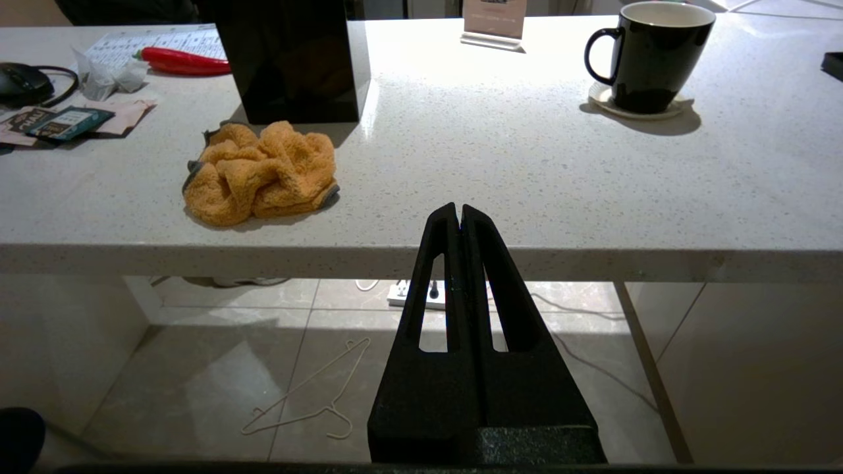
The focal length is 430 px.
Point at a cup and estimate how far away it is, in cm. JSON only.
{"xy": [649, 56], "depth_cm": 44.6}
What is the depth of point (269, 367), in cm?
129.8
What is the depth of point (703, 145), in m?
0.44
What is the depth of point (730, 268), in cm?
34.0
